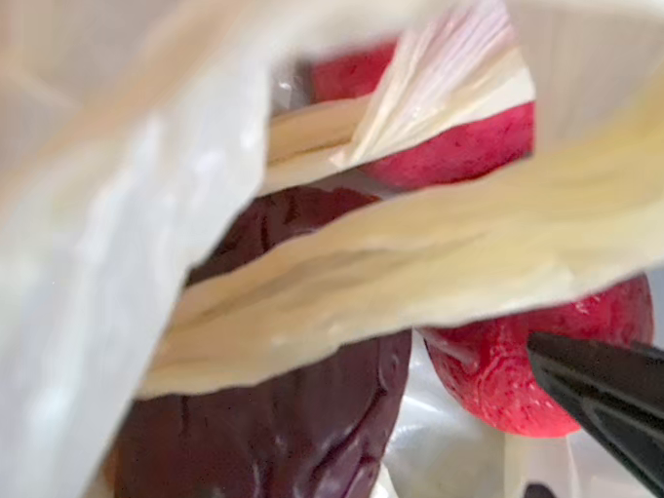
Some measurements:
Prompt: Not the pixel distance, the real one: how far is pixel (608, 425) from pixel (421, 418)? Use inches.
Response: Best guess: 2.9 inches.

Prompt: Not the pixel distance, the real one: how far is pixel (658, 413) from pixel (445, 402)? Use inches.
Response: Best guess: 3.5 inches.

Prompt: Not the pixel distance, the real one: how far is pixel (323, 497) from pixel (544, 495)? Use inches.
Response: Best guess: 2.2 inches.

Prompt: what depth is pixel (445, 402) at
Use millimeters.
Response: Looks like 195 millimeters.

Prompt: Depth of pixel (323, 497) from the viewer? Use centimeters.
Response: Approximately 13.6 centimeters.

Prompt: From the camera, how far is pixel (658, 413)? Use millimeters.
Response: 111 millimeters.

